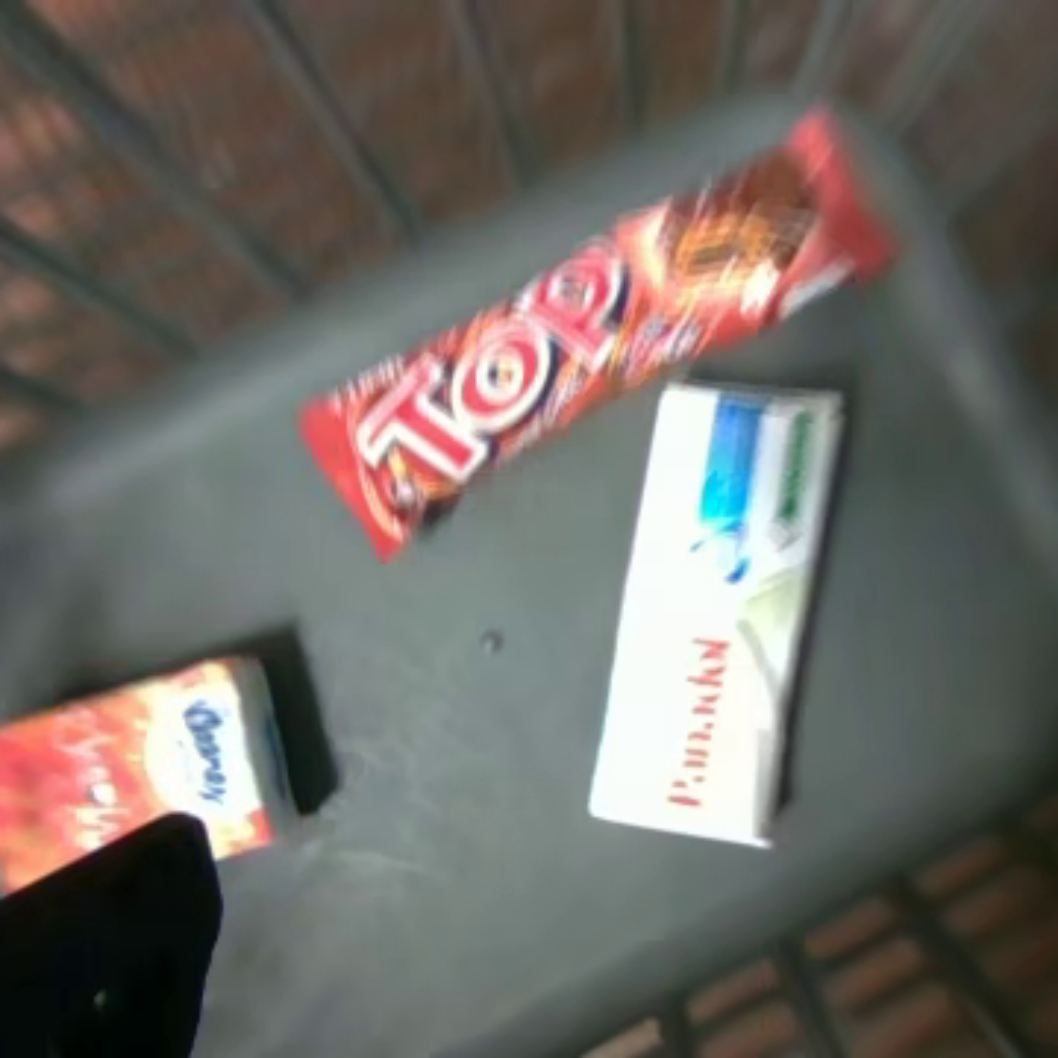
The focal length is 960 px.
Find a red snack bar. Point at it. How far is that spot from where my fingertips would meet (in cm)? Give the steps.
Where the fingertips would meet: pixel (661, 868), depth ≈ 9.5 cm
Red snack bar: pixel (718, 260), depth ≈ 27.6 cm
Ahead = object depth - fingertip depth = 27.6 - 9.5 = 18.1 cm
Right of the fingertips ≈ 1.5 cm
Down from the fingertips ≈ -11.2 cm
Total distance = √(ahead² + right² + down²) = √(18.1² + 1.5² + (-11.2)²) = 21.3 cm
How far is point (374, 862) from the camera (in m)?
0.282
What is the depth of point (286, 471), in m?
0.287
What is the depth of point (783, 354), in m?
0.289
